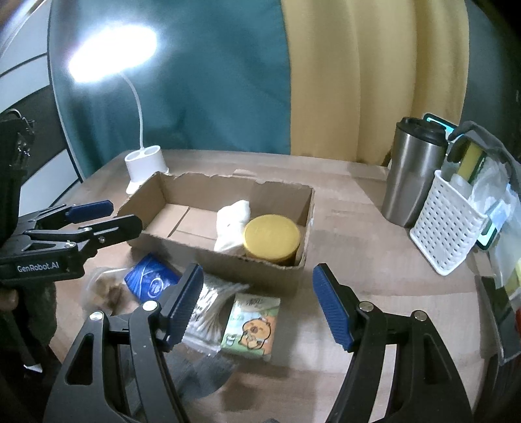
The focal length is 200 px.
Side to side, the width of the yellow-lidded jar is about 5.5 cm.
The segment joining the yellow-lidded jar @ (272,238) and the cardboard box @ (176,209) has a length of 20.8 cm.
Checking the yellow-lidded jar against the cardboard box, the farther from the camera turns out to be the cardboard box.
